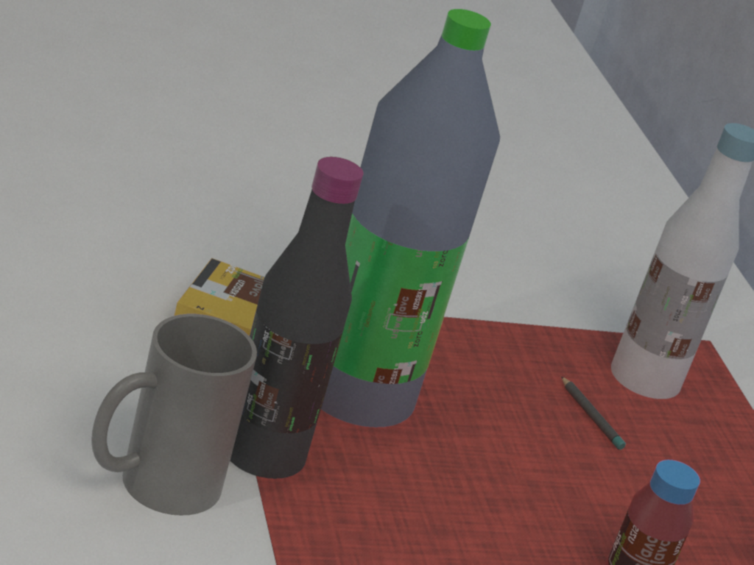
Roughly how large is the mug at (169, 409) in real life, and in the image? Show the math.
True span ≈ 13.0 cm
Opposite edges: (145, 506), (194, 314)
Apparent span = √((194 − 145)² + (506 − 314)²) = 198 px
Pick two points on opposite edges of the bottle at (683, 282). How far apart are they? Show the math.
True span ≈ 23.6 cm
Opposite edges: (639, 394), (746, 126)
Apparent span = √((746 − 639)² + (394 − 126)²) = 289 px
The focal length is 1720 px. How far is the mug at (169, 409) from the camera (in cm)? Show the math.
Distance from the camera = focal length × true span / apparent span = 1720 × 13.0 / 198 = 112.9 cm
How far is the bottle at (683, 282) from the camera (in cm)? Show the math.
Distance from the camera = focal length × true span / apparent span = 1720 × 23.6 / 289 = 140.5 cm
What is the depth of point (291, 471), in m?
1.188
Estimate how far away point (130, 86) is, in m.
1.636
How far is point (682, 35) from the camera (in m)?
2.288
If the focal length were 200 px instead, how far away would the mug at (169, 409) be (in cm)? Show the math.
Distance from the camera = focal length × true span / apparent span = 200 × 13.0 / 198 = 13.1 cm
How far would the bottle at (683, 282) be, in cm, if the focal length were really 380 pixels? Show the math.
Distance from the camera = focal length × true span / apparent span = 380 × 23.6 / 289 = 31.0 cm
